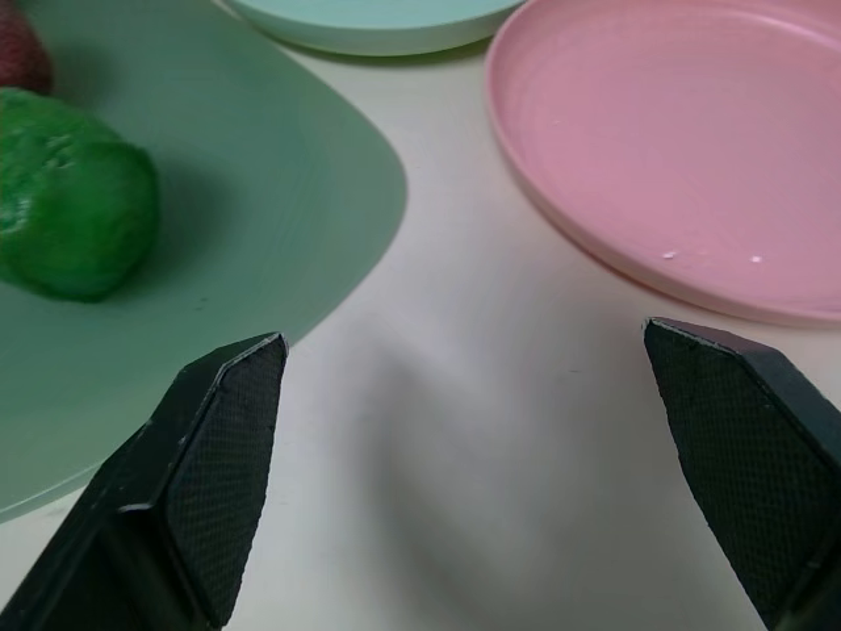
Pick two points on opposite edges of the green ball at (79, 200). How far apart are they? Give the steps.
Actual size ~ 5.2 cm
Edge pixels: (79, 111), (79, 300)
Size in pixels = 300 - 111 = 189 px
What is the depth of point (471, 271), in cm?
18.1
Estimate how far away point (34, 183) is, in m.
0.13
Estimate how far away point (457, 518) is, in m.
0.14
